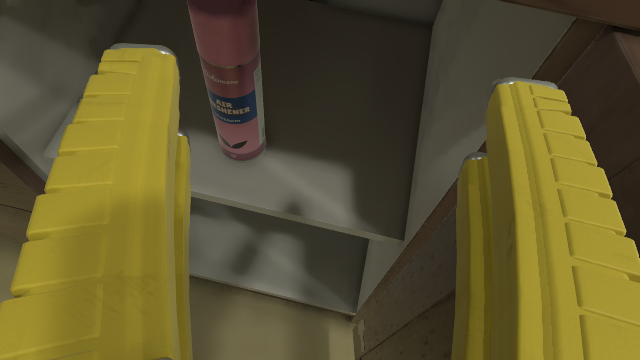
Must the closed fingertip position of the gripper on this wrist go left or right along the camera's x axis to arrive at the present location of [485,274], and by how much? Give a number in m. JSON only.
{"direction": "right", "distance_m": 0.040}

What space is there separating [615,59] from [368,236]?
35.5cm

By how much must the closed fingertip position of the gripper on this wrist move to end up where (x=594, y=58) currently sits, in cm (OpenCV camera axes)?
(10.9, -3.1, 3.0)

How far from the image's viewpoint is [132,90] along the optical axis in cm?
10.9

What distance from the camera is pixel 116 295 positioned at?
66 mm

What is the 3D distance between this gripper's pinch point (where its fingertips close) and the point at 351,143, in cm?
40.0

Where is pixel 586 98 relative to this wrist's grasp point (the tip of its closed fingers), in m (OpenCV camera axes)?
(0.108, -0.015, 0.035)

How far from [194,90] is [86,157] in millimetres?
503

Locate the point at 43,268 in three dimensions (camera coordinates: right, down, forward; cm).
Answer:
(-4.4, 1.4, 6.8)

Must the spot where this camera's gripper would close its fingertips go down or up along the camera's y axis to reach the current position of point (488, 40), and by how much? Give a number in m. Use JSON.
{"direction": "up", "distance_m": 0.089}

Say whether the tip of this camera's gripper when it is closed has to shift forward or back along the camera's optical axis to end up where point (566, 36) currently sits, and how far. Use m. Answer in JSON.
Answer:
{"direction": "forward", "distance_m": 0.060}

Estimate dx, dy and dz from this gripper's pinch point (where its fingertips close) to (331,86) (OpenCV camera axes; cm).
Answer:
(1.2, -10.9, 43.9)

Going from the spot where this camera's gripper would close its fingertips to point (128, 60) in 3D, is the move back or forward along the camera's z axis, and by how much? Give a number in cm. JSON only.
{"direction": "back", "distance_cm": 2.5}

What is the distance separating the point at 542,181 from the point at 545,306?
3.4 cm

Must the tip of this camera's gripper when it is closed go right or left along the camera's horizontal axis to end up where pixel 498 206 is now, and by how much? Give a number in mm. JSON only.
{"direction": "right", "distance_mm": 39}

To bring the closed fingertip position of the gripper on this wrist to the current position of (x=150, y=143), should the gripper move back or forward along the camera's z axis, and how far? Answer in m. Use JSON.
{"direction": "back", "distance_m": 0.050}

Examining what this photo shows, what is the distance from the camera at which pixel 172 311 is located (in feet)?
0.232

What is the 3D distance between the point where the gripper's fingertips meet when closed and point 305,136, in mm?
399

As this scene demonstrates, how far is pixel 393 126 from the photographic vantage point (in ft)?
1.840

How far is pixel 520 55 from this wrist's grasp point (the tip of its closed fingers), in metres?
0.170
